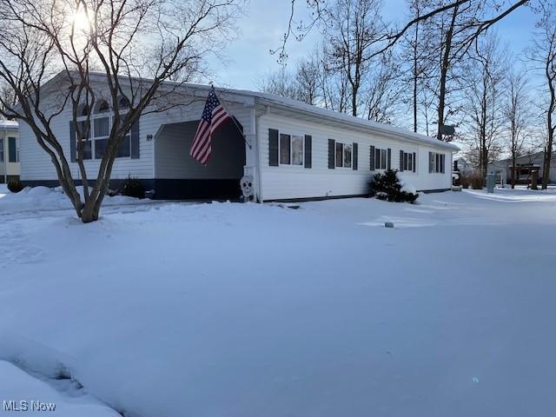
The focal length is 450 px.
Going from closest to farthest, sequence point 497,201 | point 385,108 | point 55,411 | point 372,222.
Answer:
1. point 55,411
2. point 372,222
3. point 497,201
4. point 385,108

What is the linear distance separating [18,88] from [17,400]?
18.8 ft

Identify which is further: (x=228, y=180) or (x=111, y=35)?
(x=228, y=180)

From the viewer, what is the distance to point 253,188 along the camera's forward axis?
11.5m

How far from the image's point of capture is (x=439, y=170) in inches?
978

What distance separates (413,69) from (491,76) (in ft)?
5.13

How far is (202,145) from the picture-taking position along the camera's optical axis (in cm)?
1069

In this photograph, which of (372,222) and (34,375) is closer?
(34,375)

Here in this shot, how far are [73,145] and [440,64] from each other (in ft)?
41.5

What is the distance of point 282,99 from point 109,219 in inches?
249

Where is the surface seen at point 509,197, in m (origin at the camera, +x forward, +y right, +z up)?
(22.42, 11.52, 0.54)

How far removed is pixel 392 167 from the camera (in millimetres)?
19094

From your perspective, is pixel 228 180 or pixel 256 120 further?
pixel 228 180

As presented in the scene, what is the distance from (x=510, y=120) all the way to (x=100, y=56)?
36.4 meters

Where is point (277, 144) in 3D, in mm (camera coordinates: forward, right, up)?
(12164, -12, 1723)

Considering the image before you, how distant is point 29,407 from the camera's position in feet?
8.46

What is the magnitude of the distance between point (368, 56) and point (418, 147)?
51.7 ft

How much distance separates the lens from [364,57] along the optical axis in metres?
6.68

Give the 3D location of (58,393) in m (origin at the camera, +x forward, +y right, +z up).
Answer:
(2.85, -1.39, -1.17)

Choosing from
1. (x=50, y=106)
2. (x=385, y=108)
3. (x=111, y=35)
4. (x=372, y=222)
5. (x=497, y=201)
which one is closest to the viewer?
(x=111, y=35)

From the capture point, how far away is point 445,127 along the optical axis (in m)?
28.1

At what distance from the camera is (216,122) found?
10648 mm

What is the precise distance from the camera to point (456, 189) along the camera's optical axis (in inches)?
1039
